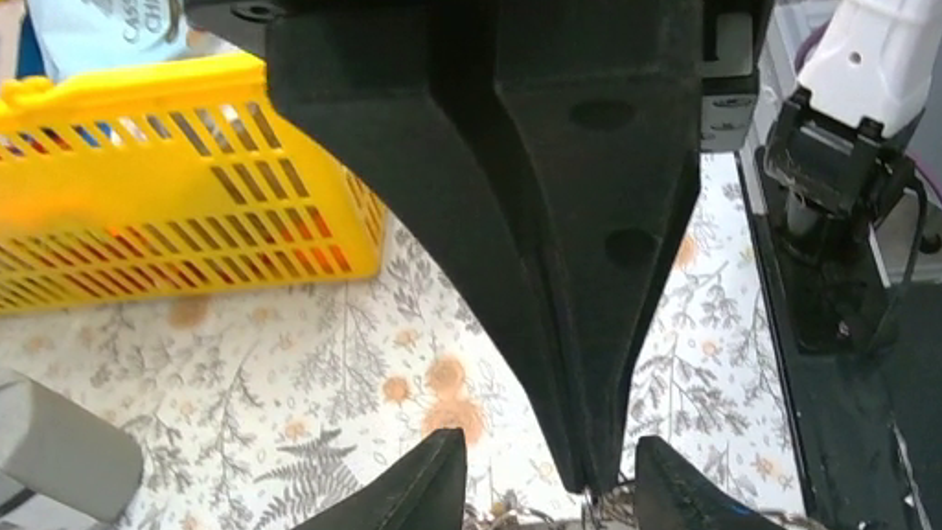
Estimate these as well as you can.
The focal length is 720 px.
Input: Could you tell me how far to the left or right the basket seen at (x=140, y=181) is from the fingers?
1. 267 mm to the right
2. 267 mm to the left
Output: 2
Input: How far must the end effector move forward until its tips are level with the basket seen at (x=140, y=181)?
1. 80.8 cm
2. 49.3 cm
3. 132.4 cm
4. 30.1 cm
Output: 4
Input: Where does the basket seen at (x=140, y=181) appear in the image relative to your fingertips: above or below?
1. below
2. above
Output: 2
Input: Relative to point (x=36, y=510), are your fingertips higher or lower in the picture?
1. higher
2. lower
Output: 1
